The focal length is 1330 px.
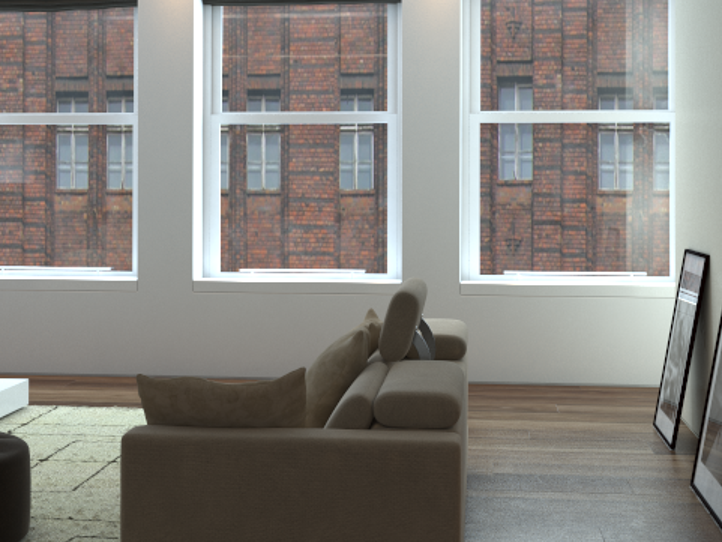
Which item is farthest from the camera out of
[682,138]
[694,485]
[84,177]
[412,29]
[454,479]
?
[84,177]

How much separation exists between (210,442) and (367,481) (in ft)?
1.54

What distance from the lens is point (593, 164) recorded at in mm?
9261

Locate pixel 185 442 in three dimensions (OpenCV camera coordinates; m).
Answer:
(-0.52, 0.50, 3.93)

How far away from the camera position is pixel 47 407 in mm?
7870

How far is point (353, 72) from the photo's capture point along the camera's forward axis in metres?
9.40

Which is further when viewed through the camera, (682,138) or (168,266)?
(168,266)

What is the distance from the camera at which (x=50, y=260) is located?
31.6 feet

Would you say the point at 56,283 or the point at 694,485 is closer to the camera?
the point at 694,485

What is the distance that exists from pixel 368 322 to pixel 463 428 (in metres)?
1.24

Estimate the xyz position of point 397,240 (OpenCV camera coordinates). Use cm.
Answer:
(25, -21, 941)

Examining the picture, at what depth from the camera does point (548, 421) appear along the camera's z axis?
301 inches

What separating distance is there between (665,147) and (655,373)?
1548mm

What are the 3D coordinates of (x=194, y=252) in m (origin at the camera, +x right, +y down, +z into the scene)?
(-1.16, -0.13, 9.25)

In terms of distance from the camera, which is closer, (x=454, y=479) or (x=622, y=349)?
(x=454, y=479)

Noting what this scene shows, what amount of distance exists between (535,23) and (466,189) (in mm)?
1262

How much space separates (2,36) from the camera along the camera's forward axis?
962 cm

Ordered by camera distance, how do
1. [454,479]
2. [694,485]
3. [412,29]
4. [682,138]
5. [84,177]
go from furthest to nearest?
1. [84,177]
2. [412,29]
3. [682,138]
4. [694,485]
5. [454,479]

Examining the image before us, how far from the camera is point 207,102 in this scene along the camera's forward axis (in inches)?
373

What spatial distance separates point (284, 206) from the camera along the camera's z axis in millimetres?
9473

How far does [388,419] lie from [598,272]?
5424 mm

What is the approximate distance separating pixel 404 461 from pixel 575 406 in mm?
4475

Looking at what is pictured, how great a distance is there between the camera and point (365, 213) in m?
9.42
